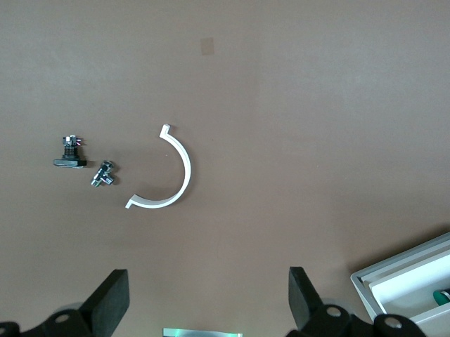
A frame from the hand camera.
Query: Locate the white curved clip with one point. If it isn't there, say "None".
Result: [187, 168]
